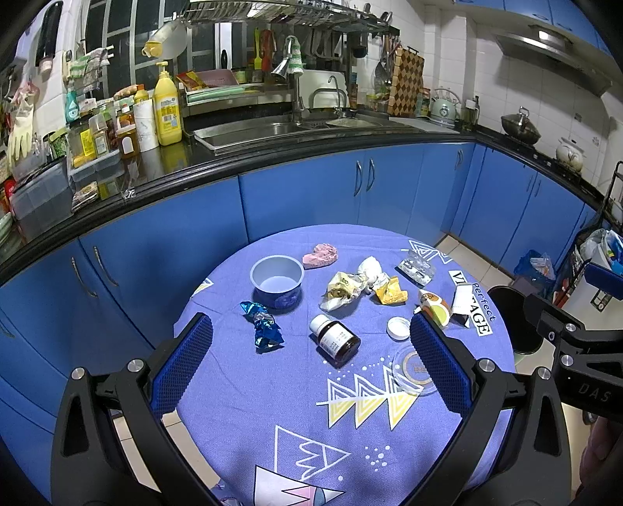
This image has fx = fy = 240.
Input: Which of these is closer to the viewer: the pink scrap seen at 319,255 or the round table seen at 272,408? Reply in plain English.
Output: Pretty sure it's the round table.
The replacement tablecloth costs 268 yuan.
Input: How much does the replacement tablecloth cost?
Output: The replacement tablecloth costs 268 yuan.
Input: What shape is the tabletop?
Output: Round
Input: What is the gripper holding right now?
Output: Nothing
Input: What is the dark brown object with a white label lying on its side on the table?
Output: A bottle
